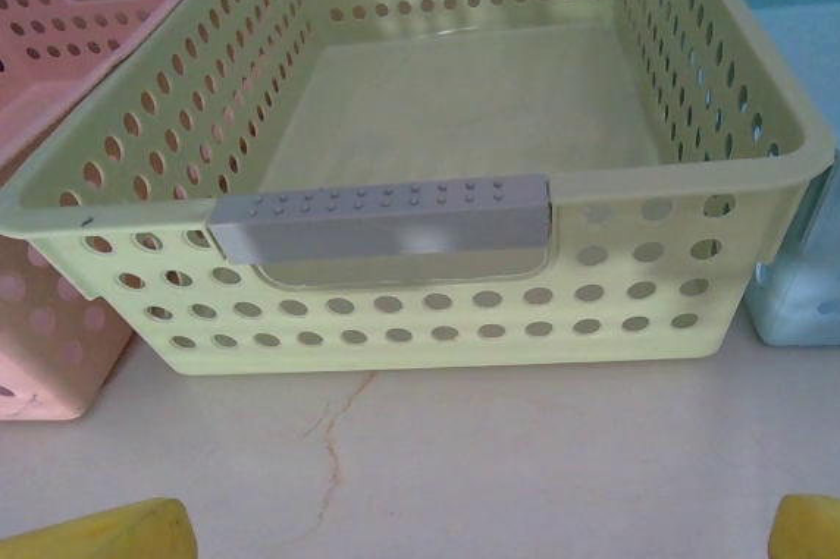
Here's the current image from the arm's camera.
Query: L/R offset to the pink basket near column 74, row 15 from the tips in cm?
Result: 25.6 centimeters left
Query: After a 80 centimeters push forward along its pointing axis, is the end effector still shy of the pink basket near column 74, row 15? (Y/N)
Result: N
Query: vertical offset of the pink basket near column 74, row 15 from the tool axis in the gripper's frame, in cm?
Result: 8.5 centimeters up
